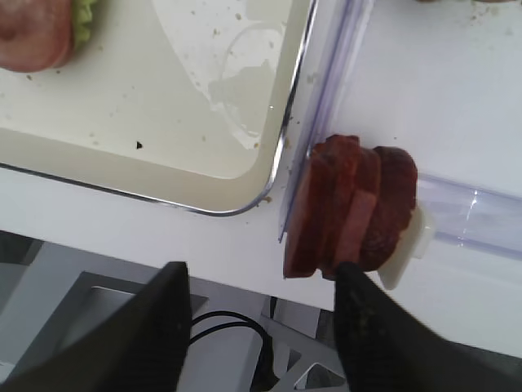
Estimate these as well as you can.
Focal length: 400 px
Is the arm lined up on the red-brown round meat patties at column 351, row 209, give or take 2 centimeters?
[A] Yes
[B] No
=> B
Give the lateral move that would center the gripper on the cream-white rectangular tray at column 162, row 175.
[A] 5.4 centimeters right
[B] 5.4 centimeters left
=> B
